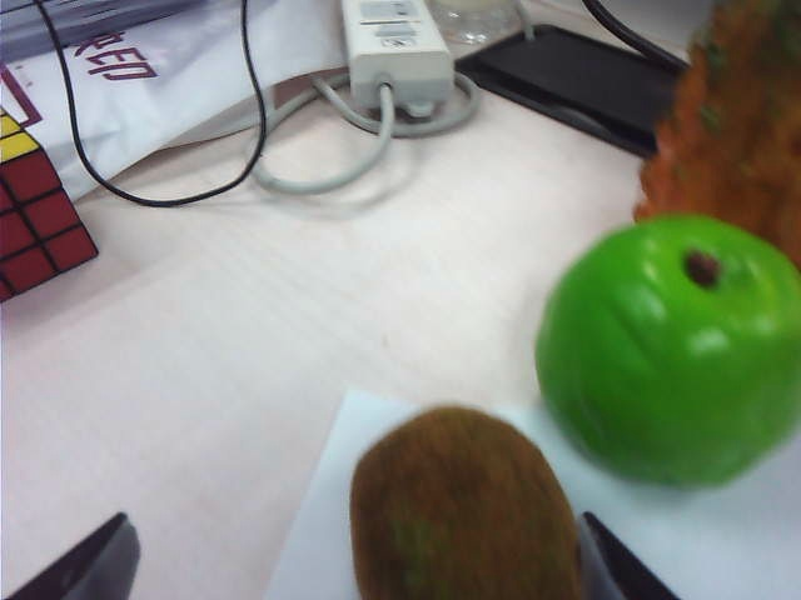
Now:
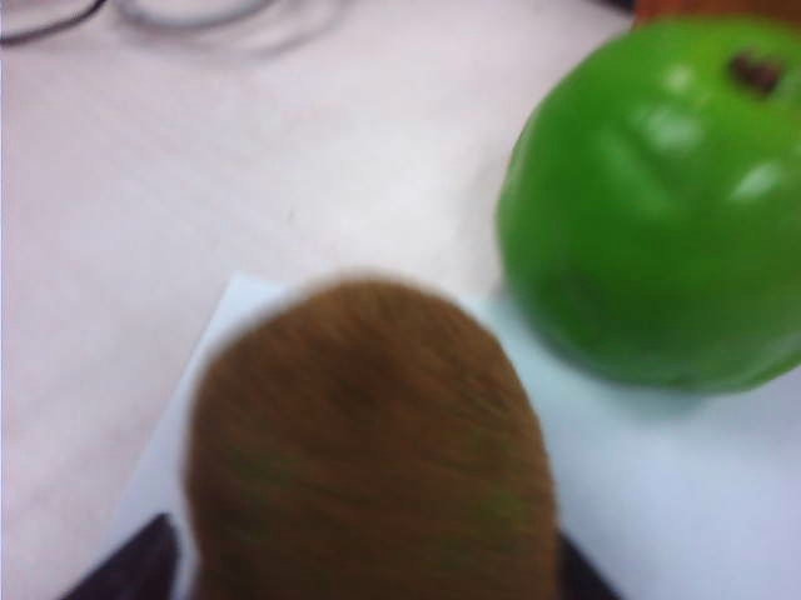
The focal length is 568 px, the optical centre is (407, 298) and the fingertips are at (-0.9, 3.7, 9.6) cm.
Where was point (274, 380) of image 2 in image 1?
[406, 477]
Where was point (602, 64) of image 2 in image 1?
[602, 256]
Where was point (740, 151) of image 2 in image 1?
[692, 322]
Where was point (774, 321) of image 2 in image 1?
[723, 438]
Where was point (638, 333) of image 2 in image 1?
[632, 444]
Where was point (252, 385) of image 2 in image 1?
[393, 480]
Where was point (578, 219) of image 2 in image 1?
[587, 364]
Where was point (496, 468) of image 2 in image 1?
[549, 534]
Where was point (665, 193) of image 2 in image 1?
[642, 351]
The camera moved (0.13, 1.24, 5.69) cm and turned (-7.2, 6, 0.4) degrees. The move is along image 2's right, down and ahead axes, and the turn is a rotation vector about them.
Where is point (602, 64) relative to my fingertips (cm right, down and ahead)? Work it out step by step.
In image 1: (602, 256)
Lens distortion: small
With the camera's turn undone = (602, 256) rotated by (7.2, -6, -0.4) degrees = (540, 184)
Parallax in y = 184 - 64 = 120 px
Pixels from centre = 184 - 298 = -114 px
Depth = (focal length × move down - pixels from centre × move ahead) / parallax = (568 × 1.24 - (-114) × 5.69) / 120 = (704.32 - (-648.66)) / 120 = 1352.98 / 120 = 11.3 cm
Right of the camera = (x - centre x) × depth / focal length = (602 - 407) × 11.3 / 568 = 3.9 cm
Down from the camera = (y - centre y) × depth / focal length = (64 - 298) × 11.3 / 568 = -4.7 cm
Offset = (right, down, depth) - fingertips = (3.9, -4.7, 11.3) - (-0.9, 3.7, 9.6) = (4.8, -8.4, 1.7) cm
Between the fingers? no
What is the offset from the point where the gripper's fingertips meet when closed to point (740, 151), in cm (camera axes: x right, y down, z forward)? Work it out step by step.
In image 1: (692, 322)
Lens distortion: small
With the camera's turn undone = (692, 322) rotated by (7.2, -6, -0.4) degrees = (622, 249)
Parallax in x = 622 - 740 = -118 px
Pixels from centre = 622 - 407 = 215 px
Depth = (focal length × move right - pixels from centre × move ahead) / parallax = (568 × 0.13 - 215 × 5.69) / (-118) = (73.84 - 1223.35) / (-118) = -1149.51 / (-118) = 9.7 cm
Right of the camera = (x - centre x) × depth / focal length = (740 - 407) × 9.7 / 568 = 5.7 cm
Down from the camera = (y - centre y) × depth / focal length = (151 - 298) × 9.7 / 568 = -2.5 cm
Offset = (right, down, depth) - fingertips = (5.7, -2.5, 9.7) - (-0.9, 3.7, 9.6) = (6.6, -6.2, 0.1) cm
Between the fingers? no
